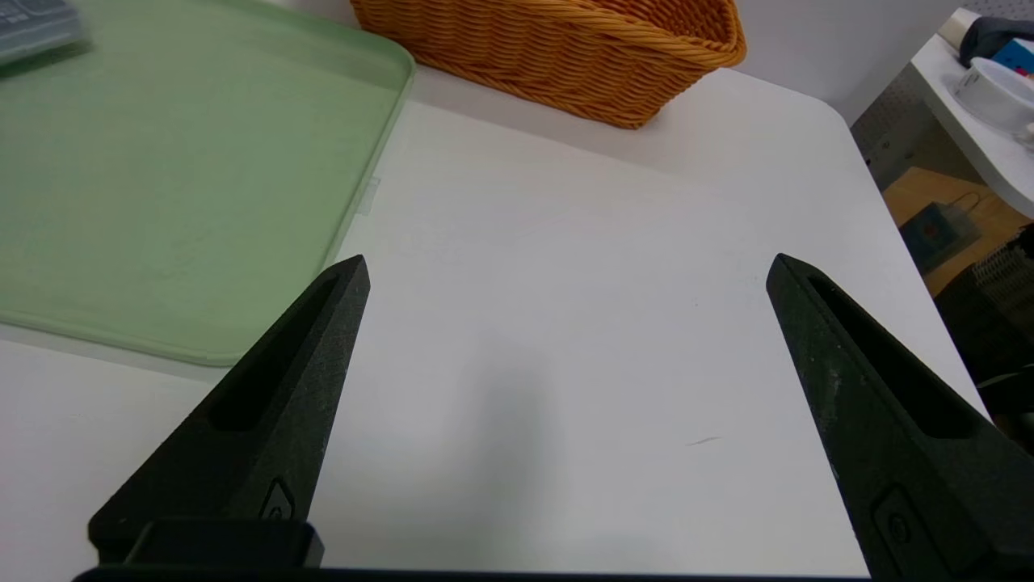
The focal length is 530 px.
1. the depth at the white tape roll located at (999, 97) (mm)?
604 mm
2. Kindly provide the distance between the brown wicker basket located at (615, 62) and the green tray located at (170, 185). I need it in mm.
273 mm
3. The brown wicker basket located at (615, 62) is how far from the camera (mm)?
346 mm
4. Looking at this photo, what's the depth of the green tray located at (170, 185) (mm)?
264 mm
